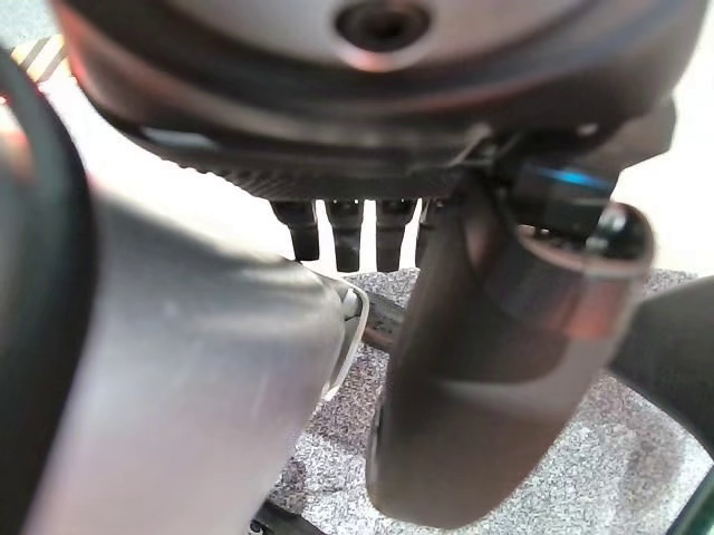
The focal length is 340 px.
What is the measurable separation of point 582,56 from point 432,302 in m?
0.04

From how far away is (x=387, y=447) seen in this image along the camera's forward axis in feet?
0.30

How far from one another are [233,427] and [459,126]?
7.4 centimetres

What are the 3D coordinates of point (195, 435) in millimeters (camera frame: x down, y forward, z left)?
(29, 66, 35)

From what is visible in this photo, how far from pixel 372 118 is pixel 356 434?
0.49 metres

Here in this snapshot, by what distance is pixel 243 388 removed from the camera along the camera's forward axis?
7.4 centimetres

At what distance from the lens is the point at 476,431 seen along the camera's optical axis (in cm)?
7.3

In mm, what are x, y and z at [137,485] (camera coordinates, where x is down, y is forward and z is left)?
(36, 60, 42)

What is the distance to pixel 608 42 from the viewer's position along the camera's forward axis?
0.04 m

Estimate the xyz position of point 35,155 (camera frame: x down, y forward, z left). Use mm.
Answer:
(-16, 42, 43)

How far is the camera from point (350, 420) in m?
0.48

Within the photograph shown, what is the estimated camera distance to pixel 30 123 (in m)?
0.04

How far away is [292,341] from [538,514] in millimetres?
555

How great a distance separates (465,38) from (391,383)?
0.07 m

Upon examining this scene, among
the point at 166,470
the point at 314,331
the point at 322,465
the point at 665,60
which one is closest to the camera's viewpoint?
the point at 665,60

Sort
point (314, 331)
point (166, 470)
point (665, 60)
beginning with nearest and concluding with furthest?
point (665, 60) < point (166, 470) < point (314, 331)

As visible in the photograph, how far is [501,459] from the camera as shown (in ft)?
0.26

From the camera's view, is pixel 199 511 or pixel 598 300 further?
pixel 199 511

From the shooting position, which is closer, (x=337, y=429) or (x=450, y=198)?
(x=450, y=198)

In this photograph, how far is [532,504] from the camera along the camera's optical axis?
0.48 metres

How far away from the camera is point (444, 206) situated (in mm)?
69

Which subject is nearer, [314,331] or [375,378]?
[314,331]

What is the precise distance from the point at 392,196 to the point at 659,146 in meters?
0.05
